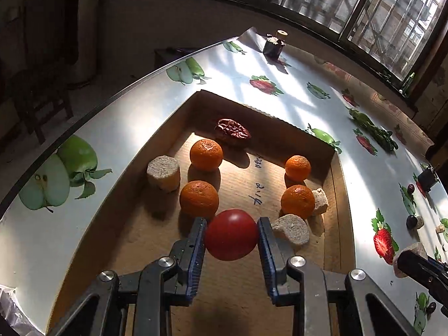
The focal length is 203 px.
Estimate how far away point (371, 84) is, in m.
1.039
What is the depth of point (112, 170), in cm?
17.5
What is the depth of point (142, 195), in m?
0.169
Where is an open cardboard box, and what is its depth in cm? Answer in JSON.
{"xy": [154, 152], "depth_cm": 18.2}
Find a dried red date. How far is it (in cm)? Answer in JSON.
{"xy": [233, 128], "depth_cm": 22.8}
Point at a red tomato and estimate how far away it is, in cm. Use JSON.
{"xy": [231, 234], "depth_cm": 10.6}
